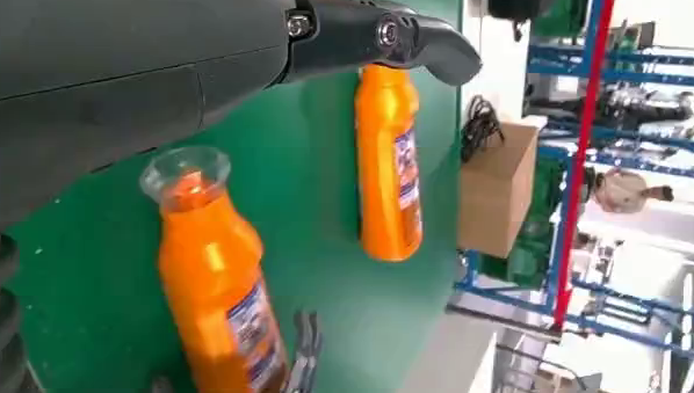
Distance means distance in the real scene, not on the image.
measured distance the spot at pixel (172, 160) to the spot at pixel (232, 299): 11.2 cm
the spot at pixel (232, 299) camera range: 37.4 cm
the spot at pixel (197, 205) observed depth: 35.0 cm
distance from the spot at pixel (239, 234) to the spot at pixel (201, 264): 3.6 cm
Euclidean distance the spot at pixel (214, 328) to the spot at pixel (225, 375): 4.6 cm
the spot at pixel (214, 328) z-depth: 37.7 cm
the spot at pixel (172, 160) depth from viewpoint: 36.0 cm
